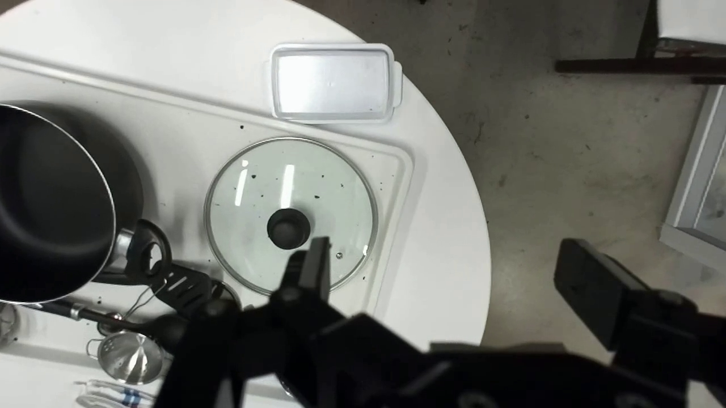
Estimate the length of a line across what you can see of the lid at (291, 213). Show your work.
Physical size ~ 24.6 cm
Opposite edges: (205, 221), (376, 207)
Apparent size = sqrt((376 - 205)**2 + (221 - 207)**2) = 172 px
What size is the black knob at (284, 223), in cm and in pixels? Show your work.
Physical size ~ 5.7 cm
Opposite edges: (275, 212), (302, 244)
Apparent size = sqrt((302 - 275)**2 + (244 - 212)**2) = 42 px
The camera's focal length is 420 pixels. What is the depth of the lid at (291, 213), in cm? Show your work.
Distance = focal length * physical size / apparent size = 420 * 24.6 / 172 = 60.1 cm
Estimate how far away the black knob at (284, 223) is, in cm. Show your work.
Distance = focal length * physical size / apparent size = 420 * 5.7 / 42 = 57.0 cm
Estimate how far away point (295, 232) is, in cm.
55.1
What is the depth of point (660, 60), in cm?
89.5
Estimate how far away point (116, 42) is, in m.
0.53
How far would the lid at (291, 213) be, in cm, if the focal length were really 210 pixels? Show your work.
Distance = focal length * physical size / apparent size = 210 * 24.6 / 172 = 30.0 cm
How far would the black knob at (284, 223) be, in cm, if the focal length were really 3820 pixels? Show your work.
Distance = focal length * physical size / apparent size = 3820 * 5.7 / 42 = 518.4 cm
